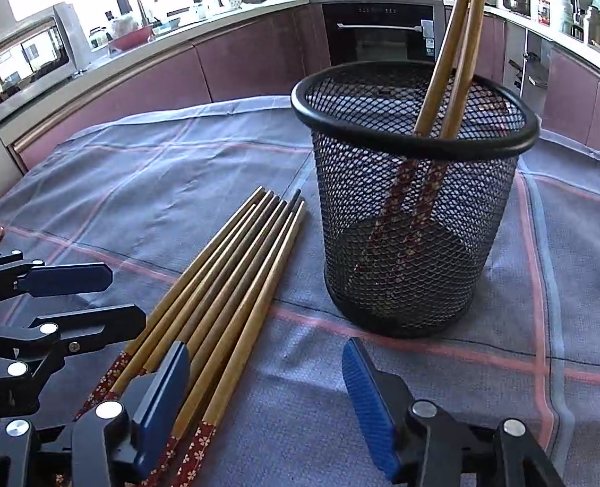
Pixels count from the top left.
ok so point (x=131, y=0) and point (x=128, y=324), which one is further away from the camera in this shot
point (x=131, y=0)

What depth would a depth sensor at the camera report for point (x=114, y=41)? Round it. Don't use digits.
eighty-five centimetres

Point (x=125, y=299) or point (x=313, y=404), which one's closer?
point (x=313, y=404)

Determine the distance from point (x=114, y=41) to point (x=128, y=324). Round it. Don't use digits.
one hundred eighteen centimetres

